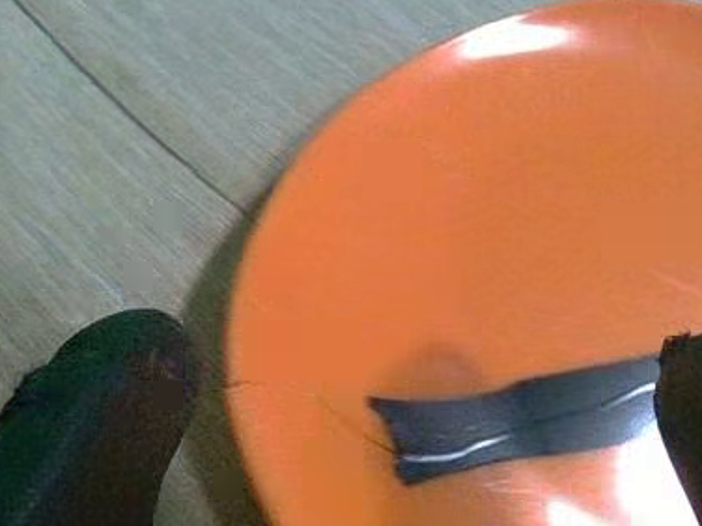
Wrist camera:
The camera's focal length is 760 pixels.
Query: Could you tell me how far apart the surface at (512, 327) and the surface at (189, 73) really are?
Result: The distance is about 0.117 m.
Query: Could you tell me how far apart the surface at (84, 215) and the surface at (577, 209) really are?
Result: The distance is about 0.119 m.
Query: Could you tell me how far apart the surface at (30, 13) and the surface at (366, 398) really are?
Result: The distance is about 0.158 m.
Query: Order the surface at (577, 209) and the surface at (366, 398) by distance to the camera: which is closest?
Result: The surface at (366, 398) is closer to the camera.
